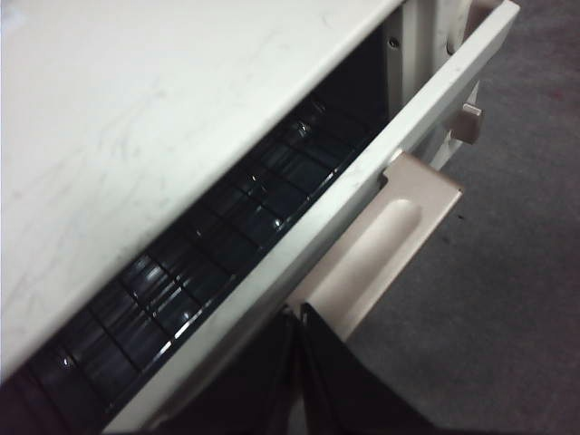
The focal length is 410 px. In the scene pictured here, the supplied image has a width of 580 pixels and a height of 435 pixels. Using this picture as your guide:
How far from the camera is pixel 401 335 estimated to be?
0.954ft

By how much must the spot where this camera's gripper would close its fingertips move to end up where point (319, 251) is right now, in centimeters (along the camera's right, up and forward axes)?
(0.7, 1.6, 0.1)

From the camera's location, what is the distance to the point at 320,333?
9.7cm

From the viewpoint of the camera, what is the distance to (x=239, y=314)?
11.4 cm

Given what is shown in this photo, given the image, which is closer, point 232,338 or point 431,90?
point 232,338

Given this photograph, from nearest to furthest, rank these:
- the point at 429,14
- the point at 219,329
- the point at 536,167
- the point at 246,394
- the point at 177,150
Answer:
the point at 246,394 < the point at 219,329 < the point at 177,150 < the point at 429,14 < the point at 536,167

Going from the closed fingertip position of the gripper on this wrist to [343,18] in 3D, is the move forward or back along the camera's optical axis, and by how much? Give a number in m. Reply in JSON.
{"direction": "forward", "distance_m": 0.021}

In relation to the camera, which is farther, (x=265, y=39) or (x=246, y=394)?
(x=265, y=39)

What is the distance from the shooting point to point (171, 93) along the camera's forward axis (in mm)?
151

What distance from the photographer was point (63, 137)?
5.98 inches

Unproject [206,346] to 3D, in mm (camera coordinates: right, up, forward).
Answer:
(-25, -35, 112)

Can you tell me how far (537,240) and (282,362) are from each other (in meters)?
0.283

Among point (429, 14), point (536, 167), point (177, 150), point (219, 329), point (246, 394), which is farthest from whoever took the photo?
point (536, 167)

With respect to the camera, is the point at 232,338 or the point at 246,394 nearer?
the point at 246,394

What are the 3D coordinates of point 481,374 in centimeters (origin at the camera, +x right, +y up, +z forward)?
(11.9, -10.1, 26.7)

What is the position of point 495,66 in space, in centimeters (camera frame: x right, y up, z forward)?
(19.2, 14.7, 40.1)

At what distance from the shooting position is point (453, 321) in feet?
0.946

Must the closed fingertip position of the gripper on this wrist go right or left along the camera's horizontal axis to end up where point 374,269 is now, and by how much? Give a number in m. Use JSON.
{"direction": "right", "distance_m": 0.023}

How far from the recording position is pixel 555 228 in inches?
12.06

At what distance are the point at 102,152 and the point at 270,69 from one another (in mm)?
65

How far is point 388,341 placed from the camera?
11.45 inches

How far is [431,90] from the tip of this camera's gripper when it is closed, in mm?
86

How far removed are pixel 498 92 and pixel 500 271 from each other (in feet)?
0.594

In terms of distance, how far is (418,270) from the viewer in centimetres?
31.2

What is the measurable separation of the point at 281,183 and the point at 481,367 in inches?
7.50

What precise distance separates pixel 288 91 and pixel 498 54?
0.355m

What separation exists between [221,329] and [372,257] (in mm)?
48
